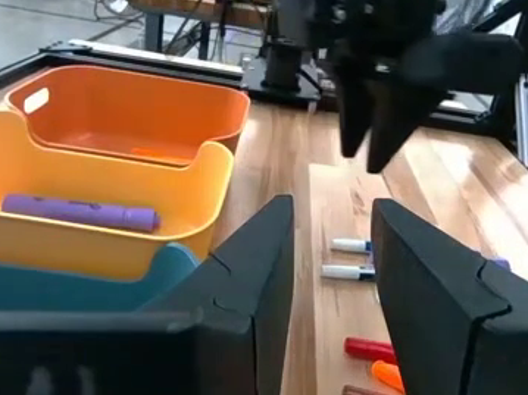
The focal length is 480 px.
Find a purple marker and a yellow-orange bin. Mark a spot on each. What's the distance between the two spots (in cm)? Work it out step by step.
Purple marker: pixel (78, 212), depth ≈ 36.3 cm
Yellow-orange bin: pixel (90, 248), depth ≈ 26.6 cm
Gap across the image ≈ 5.2 cm
Depth gap = 36.3 - 26.6 = 9.7 cm
Distance = √(gap across the image² + depth gap²) = √(5.2² + 9.7²) = 11.0 cm
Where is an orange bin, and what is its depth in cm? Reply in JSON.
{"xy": [143, 122], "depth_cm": 55.8}
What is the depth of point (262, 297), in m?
0.063
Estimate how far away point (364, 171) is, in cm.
59.6
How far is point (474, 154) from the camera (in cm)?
71.6
